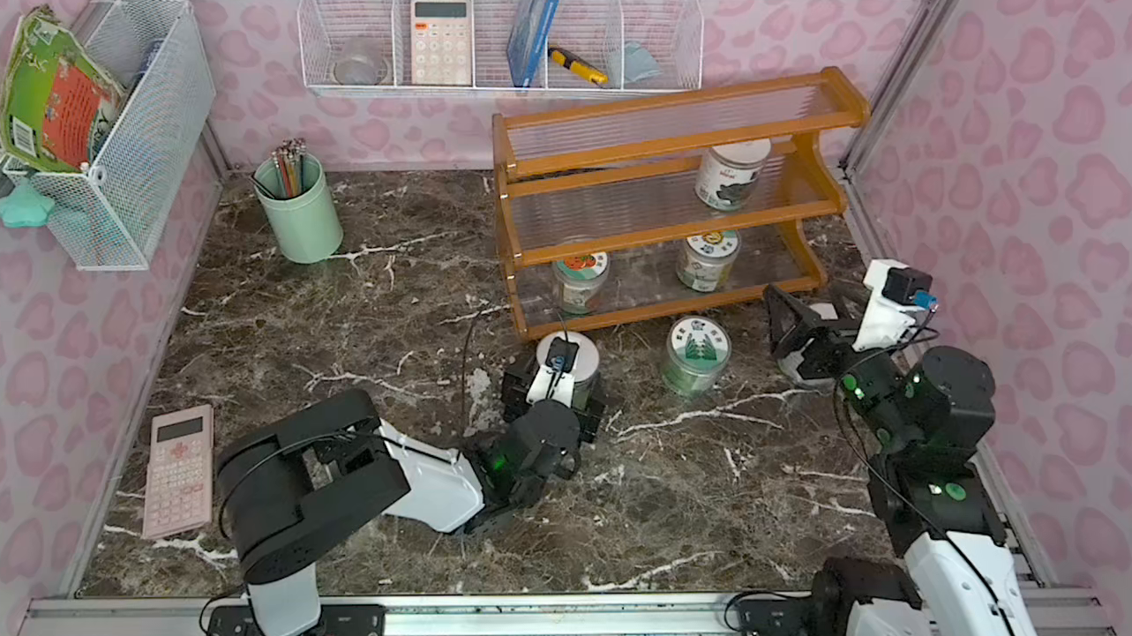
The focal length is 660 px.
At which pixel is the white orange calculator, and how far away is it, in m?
(441, 25), 0.953 m
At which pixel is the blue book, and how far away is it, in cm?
(532, 23), 89.6 cm
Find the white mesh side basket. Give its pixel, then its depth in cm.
(110, 213), 74.2 cm
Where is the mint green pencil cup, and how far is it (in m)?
(305, 228), 1.035 m
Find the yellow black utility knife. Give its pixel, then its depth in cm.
(573, 64), 97.2 cm
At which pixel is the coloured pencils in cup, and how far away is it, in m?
(288, 158), 1.002 m
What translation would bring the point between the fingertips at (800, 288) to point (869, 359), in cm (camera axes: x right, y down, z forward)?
2.4, 6.1, -9.9
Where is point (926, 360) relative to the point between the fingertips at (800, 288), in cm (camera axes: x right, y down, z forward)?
2.7, 4.4, -18.3
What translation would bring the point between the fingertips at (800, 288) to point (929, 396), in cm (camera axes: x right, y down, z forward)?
2.2, 7.2, -19.4
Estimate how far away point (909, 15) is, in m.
1.042
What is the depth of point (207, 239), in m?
1.156
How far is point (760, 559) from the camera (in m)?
0.804
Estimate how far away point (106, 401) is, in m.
0.936
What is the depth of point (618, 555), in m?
0.809
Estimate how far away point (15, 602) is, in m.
0.757
